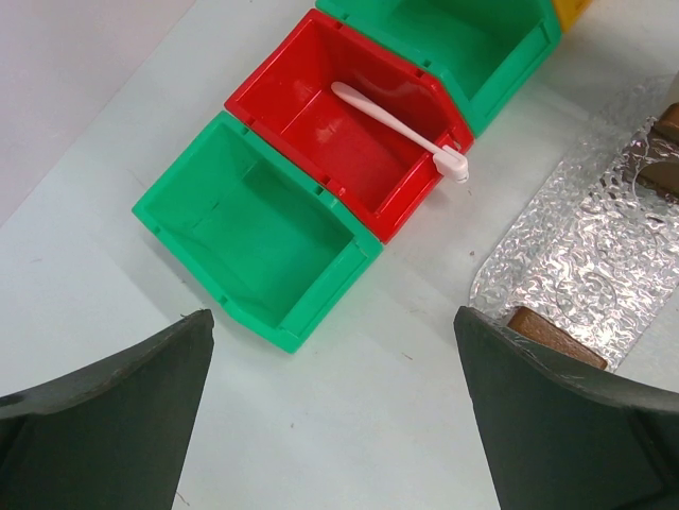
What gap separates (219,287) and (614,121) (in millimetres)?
365

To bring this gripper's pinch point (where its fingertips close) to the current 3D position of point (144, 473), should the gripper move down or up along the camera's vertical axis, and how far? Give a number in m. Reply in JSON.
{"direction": "down", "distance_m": 0.031}

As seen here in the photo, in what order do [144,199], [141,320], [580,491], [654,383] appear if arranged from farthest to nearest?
[141,320] → [144,199] → [654,383] → [580,491]

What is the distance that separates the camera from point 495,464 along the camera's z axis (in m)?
0.11

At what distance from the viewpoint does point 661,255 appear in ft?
1.06

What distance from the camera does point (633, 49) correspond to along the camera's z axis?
0.37 meters

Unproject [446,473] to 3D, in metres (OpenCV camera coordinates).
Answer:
(0.082, 0.171, 0.326)

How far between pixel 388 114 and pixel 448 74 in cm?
6.4

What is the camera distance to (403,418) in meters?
0.34

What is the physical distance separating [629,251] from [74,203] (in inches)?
22.29

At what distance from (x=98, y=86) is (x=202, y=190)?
203mm

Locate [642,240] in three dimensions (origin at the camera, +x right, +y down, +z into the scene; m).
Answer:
(0.240, -0.014, 0.329)

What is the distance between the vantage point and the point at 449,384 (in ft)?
1.12

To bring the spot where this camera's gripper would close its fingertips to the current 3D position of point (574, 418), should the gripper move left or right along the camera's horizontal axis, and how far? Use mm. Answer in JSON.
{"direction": "right", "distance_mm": 43}

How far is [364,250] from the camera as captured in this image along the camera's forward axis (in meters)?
0.35

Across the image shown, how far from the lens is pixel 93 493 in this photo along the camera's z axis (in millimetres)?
76

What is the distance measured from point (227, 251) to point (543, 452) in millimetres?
370

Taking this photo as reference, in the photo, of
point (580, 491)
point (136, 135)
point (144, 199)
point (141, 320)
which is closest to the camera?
point (580, 491)

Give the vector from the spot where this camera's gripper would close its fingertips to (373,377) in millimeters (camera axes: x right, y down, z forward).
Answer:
(28, 85, 207)

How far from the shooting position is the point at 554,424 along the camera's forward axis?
0.08 meters

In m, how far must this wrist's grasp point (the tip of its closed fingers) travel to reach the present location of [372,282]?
0.23

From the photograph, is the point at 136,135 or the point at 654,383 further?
the point at 136,135

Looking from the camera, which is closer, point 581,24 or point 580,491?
point 580,491

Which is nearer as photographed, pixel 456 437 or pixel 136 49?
pixel 456 437

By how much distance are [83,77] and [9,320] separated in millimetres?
286

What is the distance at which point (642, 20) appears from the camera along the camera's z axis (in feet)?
1.23

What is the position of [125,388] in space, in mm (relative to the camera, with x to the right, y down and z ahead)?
(-46, 27, 87)
